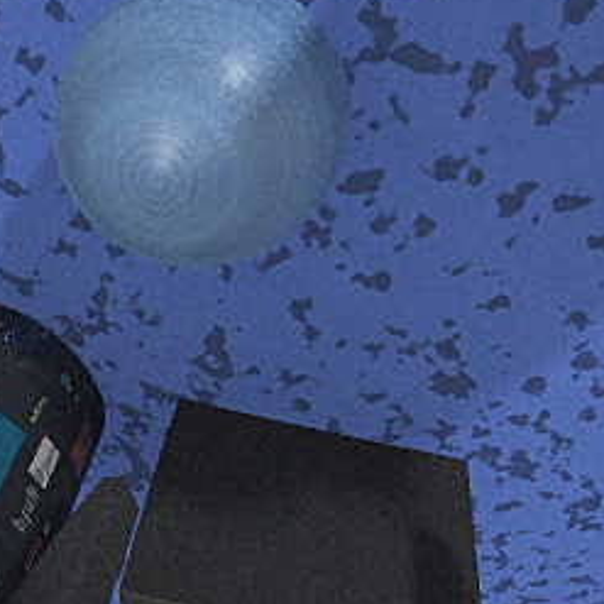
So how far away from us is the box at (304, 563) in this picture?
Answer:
About 16.5 cm from the camera.
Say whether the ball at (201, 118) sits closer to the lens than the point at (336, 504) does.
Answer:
Yes.
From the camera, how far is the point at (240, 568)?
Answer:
Roughly 16.0 cm from the viewpoint.
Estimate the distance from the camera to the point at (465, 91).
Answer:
14.1 cm.
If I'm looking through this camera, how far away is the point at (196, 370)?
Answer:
That's 19.8 cm.
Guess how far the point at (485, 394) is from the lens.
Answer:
Estimated at 19.2 cm.
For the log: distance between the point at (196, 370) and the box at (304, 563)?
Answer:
~6.7 cm
